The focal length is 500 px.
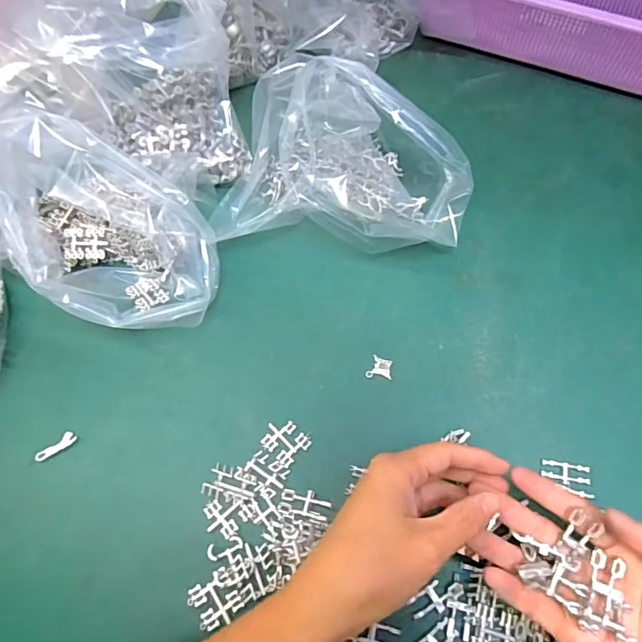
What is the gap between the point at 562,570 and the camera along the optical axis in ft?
0.843

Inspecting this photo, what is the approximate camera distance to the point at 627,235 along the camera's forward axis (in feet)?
1.366

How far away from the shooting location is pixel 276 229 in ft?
1.391

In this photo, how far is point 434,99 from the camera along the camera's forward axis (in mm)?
495

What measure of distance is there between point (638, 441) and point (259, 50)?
467 millimetres

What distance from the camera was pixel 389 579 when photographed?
0.224 m

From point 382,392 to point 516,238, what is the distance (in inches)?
7.11

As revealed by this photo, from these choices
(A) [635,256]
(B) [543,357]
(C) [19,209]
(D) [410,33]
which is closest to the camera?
(C) [19,209]

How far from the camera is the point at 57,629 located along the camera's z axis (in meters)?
0.293

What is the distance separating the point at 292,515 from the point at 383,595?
0.106 metres

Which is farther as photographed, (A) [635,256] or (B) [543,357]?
(A) [635,256]

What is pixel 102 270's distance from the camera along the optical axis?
1.236ft

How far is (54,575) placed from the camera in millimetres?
307

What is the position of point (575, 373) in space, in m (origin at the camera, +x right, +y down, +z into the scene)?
(0.184, 0.038, 0.362)

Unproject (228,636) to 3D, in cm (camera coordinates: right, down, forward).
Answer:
(-4.4, 15.1, 23.9)

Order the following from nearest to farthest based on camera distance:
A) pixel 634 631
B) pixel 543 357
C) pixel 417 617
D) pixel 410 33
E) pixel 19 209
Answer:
1. pixel 634 631
2. pixel 417 617
3. pixel 19 209
4. pixel 543 357
5. pixel 410 33

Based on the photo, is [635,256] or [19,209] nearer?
[19,209]

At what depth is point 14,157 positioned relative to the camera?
1.068 ft

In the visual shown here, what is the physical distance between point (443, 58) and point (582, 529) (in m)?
0.464

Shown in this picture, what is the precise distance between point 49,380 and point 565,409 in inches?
14.63

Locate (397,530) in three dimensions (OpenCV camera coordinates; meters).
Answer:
(0.036, 0.099, 0.237)

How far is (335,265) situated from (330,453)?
0.152m

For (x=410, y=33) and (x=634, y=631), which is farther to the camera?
(x=410, y=33)
